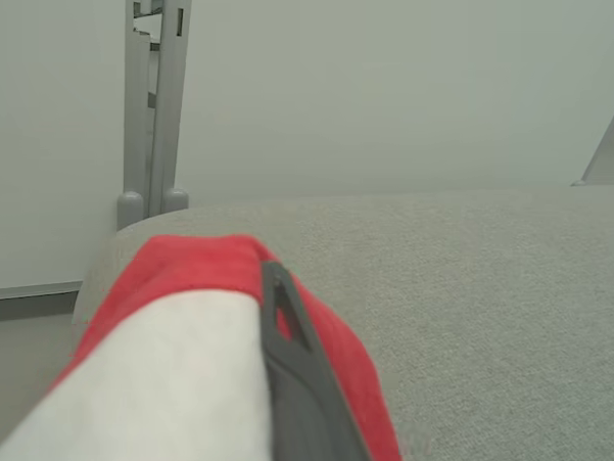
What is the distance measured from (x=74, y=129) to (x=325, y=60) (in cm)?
38.4

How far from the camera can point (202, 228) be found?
1.479 feet

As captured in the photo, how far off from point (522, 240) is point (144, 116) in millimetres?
500

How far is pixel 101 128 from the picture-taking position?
66.4 cm

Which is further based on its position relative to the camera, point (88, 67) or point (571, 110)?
point (571, 110)

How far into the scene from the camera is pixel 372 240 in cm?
47.8

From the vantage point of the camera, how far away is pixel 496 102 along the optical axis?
971 mm

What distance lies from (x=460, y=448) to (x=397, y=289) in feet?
0.465

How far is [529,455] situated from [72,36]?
0.630 m

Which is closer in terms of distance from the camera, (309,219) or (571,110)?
(309,219)

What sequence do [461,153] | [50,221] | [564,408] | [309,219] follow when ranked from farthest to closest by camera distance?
[461,153] → [50,221] → [309,219] → [564,408]

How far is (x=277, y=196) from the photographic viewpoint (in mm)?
861

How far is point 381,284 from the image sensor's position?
41.4cm

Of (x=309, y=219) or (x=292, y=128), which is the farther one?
(x=292, y=128)

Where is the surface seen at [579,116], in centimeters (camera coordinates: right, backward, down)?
(54.5, -108.8, -23.1)

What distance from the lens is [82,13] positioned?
0.586 m

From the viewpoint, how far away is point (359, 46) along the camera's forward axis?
0.784 metres

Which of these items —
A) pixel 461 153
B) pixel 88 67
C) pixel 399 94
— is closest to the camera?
pixel 88 67

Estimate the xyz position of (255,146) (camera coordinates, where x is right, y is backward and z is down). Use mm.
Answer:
(-82, -795, -133)

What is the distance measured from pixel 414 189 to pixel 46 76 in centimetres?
67.7

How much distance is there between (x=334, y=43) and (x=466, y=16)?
236 millimetres

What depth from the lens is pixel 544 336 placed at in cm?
39.7

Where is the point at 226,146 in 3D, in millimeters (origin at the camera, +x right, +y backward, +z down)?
(-126, -771, -130)
